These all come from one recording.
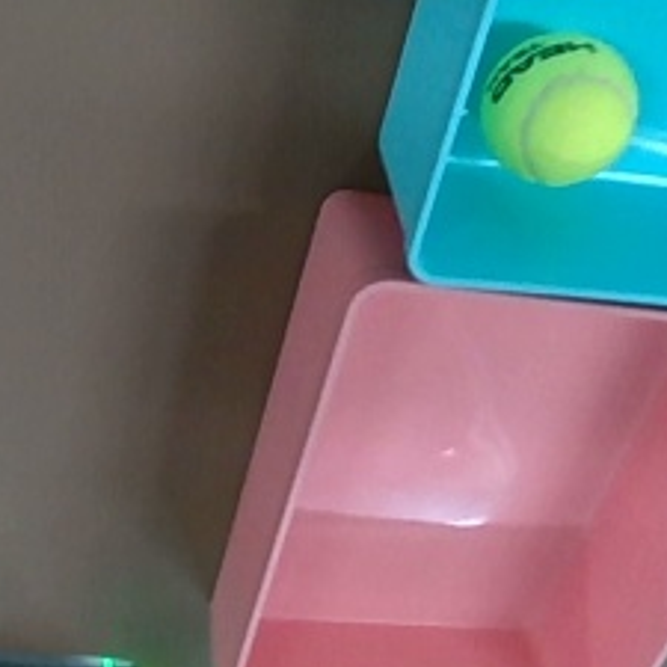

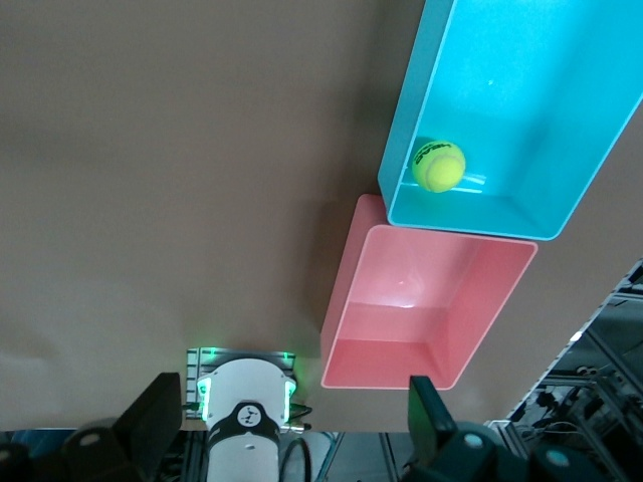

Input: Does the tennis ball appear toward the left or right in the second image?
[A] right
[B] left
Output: [A]
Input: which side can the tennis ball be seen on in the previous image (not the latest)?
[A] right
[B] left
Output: [A]
